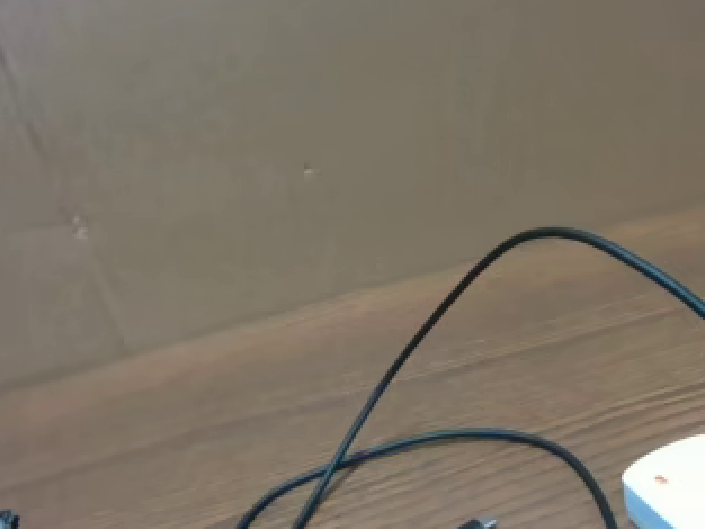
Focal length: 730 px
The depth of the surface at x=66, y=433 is 54.7 cm.
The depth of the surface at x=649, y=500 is 29.9 cm.
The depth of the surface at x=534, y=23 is 57.2 cm.
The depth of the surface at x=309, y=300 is 63.8 cm.
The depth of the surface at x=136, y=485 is 46.0 cm.
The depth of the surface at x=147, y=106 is 57.8 cm.
